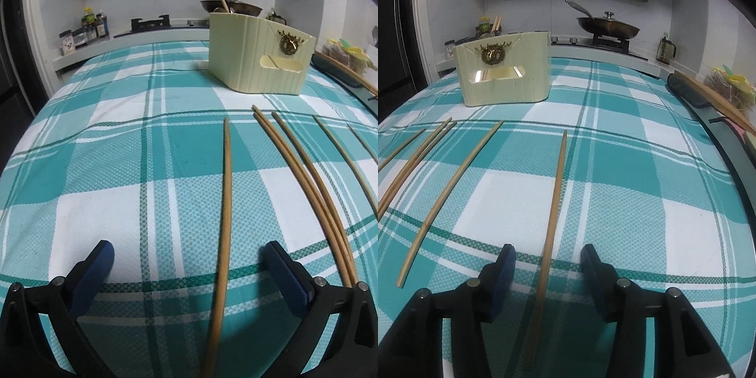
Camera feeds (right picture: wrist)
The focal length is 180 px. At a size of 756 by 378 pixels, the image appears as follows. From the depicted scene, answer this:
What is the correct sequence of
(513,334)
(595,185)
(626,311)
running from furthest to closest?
1. (595,185)
2. (513,334)
3. (626,311)

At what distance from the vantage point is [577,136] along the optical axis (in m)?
0.21

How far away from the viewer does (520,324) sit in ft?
0.29

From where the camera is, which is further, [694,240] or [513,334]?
[694,240]

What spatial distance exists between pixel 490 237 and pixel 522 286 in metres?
0.05

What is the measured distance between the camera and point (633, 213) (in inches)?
5.82

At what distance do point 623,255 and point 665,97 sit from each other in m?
0.46

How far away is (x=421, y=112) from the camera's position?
11.00 inches

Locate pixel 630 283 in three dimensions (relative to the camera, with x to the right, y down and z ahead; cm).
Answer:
(3.2, 4.5, 7.4)

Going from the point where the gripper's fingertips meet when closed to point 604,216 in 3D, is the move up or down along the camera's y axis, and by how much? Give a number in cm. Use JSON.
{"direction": "up", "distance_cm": 2.3}

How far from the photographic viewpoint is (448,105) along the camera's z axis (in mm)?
285

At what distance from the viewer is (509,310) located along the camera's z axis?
9.2 cm

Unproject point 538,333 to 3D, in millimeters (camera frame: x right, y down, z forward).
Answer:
(-15, 91, 84)

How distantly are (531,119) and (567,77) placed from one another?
9.63 inches

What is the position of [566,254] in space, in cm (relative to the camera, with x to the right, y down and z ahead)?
(0.0, 4.7, 12.2)

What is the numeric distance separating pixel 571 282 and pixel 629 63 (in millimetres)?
741

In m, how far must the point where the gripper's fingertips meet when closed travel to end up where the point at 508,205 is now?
0.05

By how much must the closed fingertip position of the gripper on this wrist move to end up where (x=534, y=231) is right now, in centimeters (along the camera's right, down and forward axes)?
(-1.2, -1.3, 0.6)

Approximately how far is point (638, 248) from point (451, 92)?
1.669 ft

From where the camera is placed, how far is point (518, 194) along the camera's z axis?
0.15m

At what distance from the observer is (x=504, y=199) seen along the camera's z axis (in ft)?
0.48

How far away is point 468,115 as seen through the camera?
24.6cm

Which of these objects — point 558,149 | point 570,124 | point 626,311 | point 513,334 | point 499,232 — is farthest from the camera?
point 570,124

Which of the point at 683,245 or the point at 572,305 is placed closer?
the point at 572,305

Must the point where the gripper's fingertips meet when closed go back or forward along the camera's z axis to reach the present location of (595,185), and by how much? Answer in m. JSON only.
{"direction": "forward", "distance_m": 0.039}

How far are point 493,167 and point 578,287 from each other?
13.9cm
